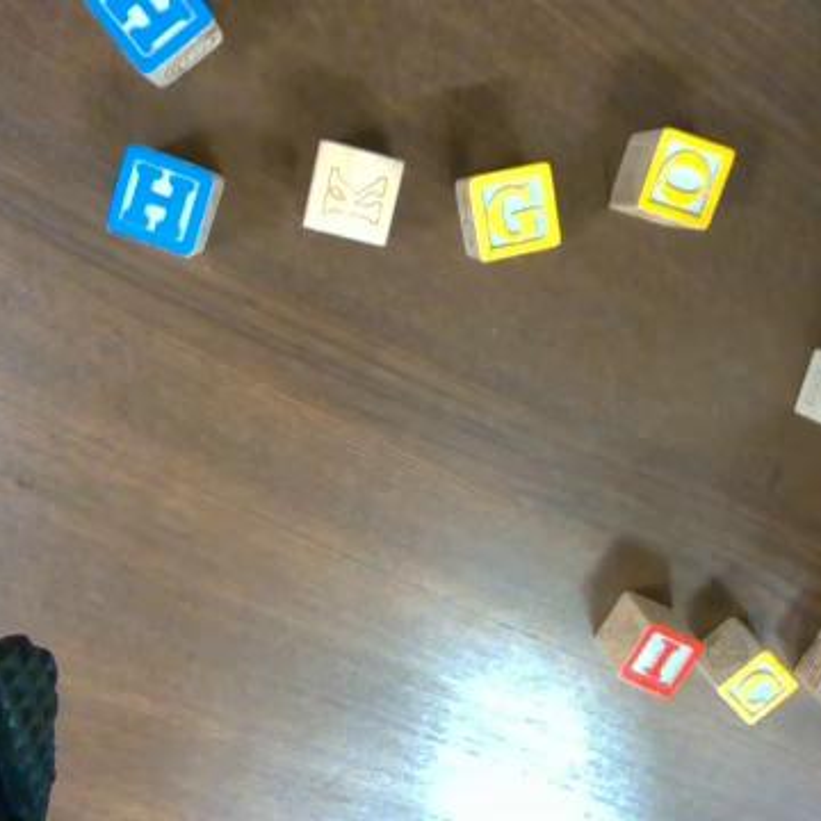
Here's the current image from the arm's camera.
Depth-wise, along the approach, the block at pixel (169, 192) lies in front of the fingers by 18.9 cm.
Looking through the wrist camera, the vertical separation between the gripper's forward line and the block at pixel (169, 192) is 2.8 cm up.
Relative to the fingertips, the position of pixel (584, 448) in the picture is higher.
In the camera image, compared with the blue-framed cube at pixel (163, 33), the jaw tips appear lower.
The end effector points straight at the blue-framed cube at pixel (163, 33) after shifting 8.4 cm left and 7.8 cm up.
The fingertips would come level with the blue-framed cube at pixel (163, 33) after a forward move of 19.8 cm.
